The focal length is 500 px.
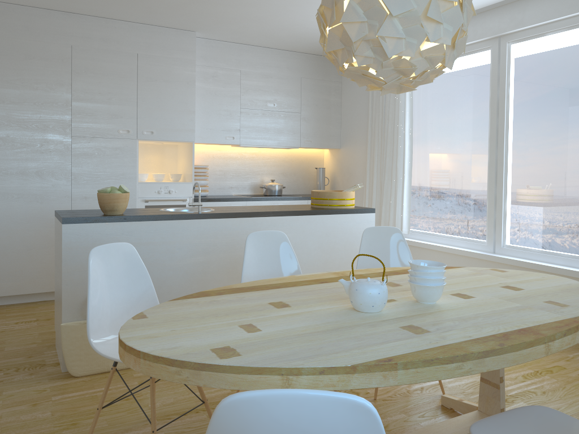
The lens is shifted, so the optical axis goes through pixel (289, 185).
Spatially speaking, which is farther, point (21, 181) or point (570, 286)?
point (21, 181)

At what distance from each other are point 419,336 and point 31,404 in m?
2.16

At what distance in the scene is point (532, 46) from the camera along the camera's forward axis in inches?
164

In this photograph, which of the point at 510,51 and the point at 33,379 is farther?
the point at 510,51

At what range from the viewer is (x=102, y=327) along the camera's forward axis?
2.20 metres

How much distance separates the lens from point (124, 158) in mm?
4938

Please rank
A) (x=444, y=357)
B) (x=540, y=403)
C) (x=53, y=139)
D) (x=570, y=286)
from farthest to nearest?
(x=53, y=139) > (x=540, y=403) > (x=570, y=286) > (x=444, y=357)

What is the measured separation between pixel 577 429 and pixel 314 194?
2849 mm

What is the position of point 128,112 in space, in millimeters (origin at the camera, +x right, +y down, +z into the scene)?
(-1589, -724, 4943)

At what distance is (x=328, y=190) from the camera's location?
14.7 feet

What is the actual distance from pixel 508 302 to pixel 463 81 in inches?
126

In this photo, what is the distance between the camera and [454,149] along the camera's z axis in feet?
16.1

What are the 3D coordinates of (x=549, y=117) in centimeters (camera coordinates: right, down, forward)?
(209, -54, 403)

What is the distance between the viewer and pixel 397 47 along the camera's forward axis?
187cm

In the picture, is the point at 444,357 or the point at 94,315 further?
the point at 94,315

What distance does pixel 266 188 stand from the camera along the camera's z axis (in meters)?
6.12

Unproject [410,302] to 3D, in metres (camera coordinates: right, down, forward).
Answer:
(0.49, 0.47, 2.03)

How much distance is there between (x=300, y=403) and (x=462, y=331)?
1036mm

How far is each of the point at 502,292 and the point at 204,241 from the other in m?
1.99

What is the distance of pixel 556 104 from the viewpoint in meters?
3.98

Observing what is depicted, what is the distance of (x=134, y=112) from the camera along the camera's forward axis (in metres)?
4.97

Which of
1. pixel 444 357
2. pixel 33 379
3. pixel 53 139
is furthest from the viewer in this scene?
pixel 53 139

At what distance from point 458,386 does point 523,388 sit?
37 centimetres
